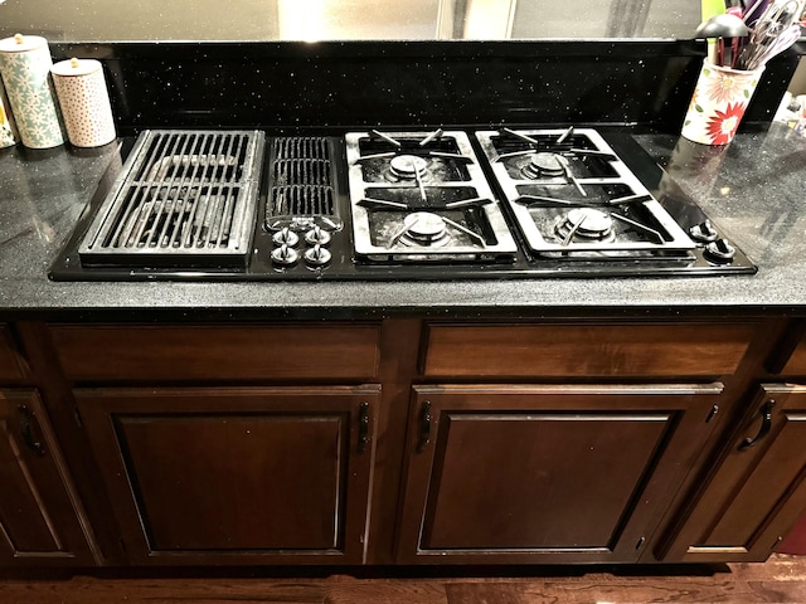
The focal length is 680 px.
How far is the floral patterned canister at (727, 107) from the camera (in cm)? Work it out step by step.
Edge pixels: (681, 136), (764, 67)
Actual span ≈ 21.4 cm
Span in pixels = √((764 − 681)² + (136 − 67)²) = 108 px
Distance from the camera = focal length × actual span / span in pixels = 680 × 21.4 / 108 = 134.7 cm
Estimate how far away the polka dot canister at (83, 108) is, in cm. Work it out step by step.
Edge pixels: (74, 57), (94, 148)
Actual span ≈ 17.1 cm
Span in pixels = √((94 − 74)² + (148 − 57)²) = 93 px
Distance from the camera = focal length × actual span / span in pixels = 680 × 17.1 / 93 = 125.0 cm
